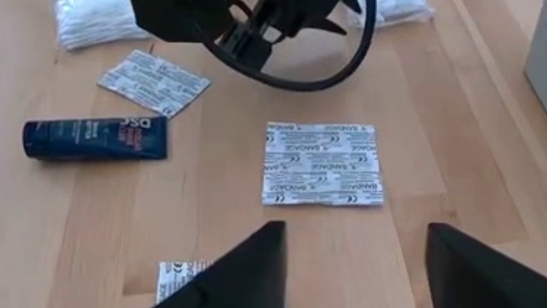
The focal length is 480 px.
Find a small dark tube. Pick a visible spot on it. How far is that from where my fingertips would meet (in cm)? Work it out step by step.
Where the fingertips would meet: at (362, 246), depth ≈ 10.9 cm
Small dark tube: at (103, 138), depth ≈ 36.9 cm
Ahead = object depth − fingertip depth = 36.9 − 10.9 = 26.0 cm
Right of the fingertips ≈ -17.5 cm
Down from the fingertips ≈ -3.9 cm
Total distance = √(ahead² + right² + down²) = √(26.0² + (-17.5)² + (-3.9)²) = 31.6 cm
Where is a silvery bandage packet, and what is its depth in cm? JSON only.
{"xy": [148, 79], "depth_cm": 43.5}
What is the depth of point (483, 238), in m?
0.337
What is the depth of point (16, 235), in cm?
33.2
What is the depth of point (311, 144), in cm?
39.0
